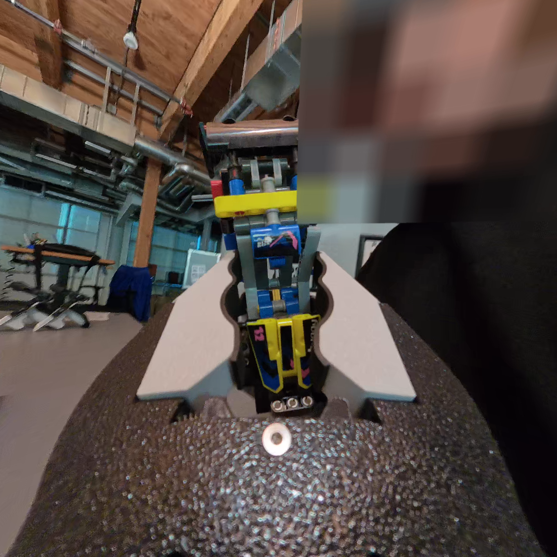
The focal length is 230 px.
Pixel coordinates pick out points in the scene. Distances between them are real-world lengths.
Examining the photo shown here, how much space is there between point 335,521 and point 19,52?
15.593 feet

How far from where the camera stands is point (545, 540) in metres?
0.163

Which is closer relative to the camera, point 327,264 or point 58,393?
point 327,264

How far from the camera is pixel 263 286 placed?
140 mm

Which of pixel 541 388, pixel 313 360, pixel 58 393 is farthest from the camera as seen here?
pixel 58 393

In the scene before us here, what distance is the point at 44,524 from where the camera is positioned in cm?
4.2

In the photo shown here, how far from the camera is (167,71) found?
2828 mm

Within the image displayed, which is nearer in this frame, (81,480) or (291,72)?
(81,480)

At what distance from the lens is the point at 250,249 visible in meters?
0.128

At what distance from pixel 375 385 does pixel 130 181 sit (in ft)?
17.827

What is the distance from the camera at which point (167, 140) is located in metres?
3.537

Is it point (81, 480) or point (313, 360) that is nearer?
point (81, 480)

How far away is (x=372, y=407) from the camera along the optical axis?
61 mm

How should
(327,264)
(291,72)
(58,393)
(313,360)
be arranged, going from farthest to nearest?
(291,72) > (58,393) > (327,264) > (313,360)

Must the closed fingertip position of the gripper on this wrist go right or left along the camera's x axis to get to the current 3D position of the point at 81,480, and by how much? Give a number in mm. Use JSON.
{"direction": "left", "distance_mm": 40}

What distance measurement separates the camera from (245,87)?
1.974 metres

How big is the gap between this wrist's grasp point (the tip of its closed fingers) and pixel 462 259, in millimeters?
210

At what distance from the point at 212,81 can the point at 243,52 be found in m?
0.598

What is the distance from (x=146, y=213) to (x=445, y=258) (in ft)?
13.385

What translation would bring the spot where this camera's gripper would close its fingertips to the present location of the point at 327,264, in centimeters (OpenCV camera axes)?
(2.5, 0.7, -3.4)

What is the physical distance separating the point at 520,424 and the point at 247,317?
0.728 ft

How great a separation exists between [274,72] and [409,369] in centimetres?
241.2

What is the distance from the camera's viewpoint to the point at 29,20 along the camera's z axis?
7.796 feet

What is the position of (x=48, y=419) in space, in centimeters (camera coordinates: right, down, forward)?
(-30.0, 18.4, 30.5)

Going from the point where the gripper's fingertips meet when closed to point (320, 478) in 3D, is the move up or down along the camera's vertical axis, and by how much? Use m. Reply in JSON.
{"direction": "down", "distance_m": 0.052}

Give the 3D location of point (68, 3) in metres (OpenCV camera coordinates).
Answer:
(-1.993, -2.603, 2.216)

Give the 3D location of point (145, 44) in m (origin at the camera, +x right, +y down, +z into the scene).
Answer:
(-1.438, -2.536, 2.533)
